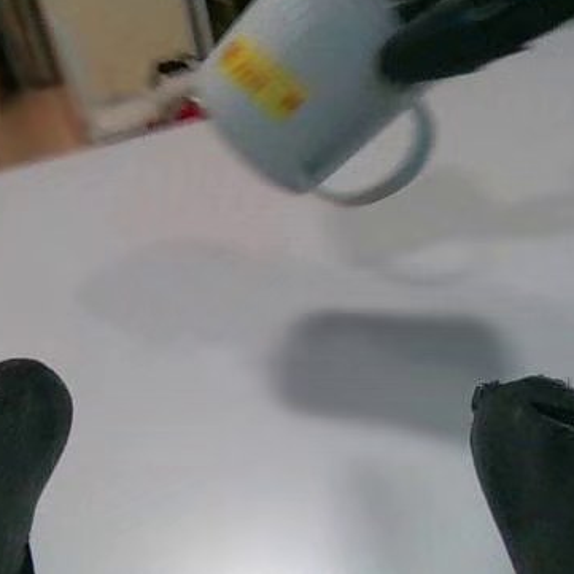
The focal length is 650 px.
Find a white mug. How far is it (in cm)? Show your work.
Pixel: (293, 91)
Endpoints: (261, 170), (398, 16)
Apparent size = sqrt((398 - 261)^2 + (170 - 16)^2) = 206 px
Actual size: about 7.4 cm
Depth = focal length * actual size / apparent size = 650 * 7.4 / 206 = 23.3 cm
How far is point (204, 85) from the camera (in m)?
0.269
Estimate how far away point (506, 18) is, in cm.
19.2
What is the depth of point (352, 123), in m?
0.251
